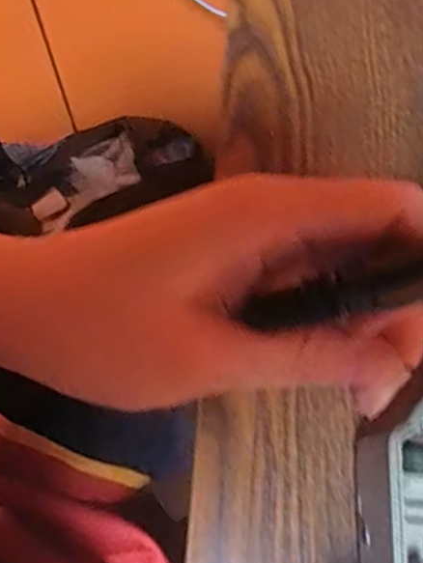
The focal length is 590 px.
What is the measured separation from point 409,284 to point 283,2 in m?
0.236

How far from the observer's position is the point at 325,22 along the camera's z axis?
310 millimetres

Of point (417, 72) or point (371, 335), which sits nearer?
point (371, 335)

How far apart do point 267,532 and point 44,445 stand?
7.62 inches

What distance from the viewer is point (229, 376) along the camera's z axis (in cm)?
14.9

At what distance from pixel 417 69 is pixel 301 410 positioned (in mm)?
187

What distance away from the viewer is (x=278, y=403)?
0.848ft

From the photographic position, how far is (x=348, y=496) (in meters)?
0.250

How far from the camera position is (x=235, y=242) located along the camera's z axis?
0.141 metres

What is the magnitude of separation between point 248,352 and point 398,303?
3.7 centimetres

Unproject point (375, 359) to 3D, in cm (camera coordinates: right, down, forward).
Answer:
(4.1, 1.9, 15.1)

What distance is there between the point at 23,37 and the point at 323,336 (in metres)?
0.911

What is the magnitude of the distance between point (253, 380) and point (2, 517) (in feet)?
0.979

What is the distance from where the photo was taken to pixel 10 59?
0.943 meters

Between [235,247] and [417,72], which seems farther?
[417,72]

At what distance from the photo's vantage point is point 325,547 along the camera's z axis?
24.5 cm

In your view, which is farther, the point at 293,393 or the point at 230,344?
the point at 293,393

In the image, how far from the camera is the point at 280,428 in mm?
257

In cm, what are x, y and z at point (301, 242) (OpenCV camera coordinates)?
(2.1, -0.9, 14.0)

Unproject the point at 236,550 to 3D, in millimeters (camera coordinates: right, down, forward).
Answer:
(10, 106, 245)

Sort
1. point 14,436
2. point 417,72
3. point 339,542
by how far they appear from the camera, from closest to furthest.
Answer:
point 339,542, point 417,72, point 14,436

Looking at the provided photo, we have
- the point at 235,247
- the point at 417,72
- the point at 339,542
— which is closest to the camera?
the point at 235,247

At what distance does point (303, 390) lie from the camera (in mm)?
261
